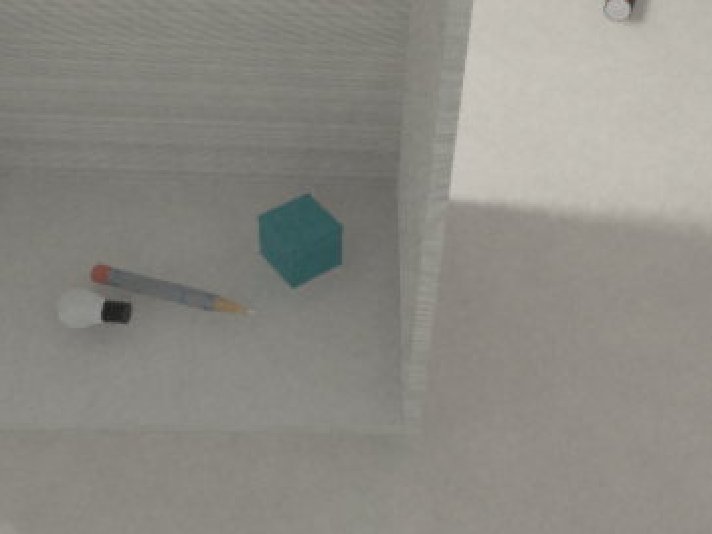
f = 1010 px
**Question:** Distance of the pencil near x=167, y=289 relative to the bulb near x=91, y=309?
**Answer:** 4.0 centimetres.

**Question:** Need depth of the bulb near x=91, y=309 from the camera.
**Answer:** 51.1 centimetres.

**Question:** Camera-to-point at x=123, y=161 range?
**Answer:** 59.1 centimetres.

